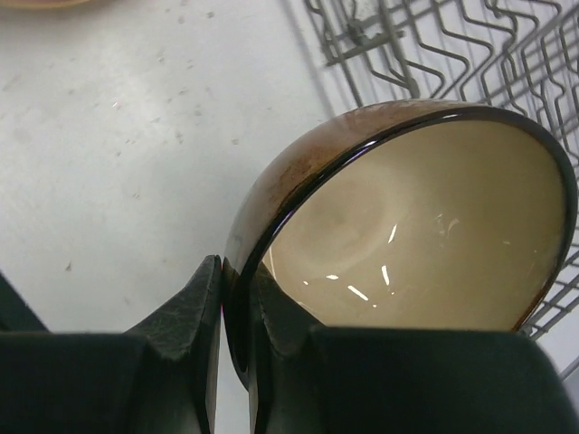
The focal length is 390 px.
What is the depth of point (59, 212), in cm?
27.5
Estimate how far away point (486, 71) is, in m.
0.382
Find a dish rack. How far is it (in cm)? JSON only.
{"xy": [527, 56], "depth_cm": 39.6}
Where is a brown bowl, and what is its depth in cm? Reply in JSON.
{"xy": [405, 221], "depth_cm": 18.0}
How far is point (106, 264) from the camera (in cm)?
29.2
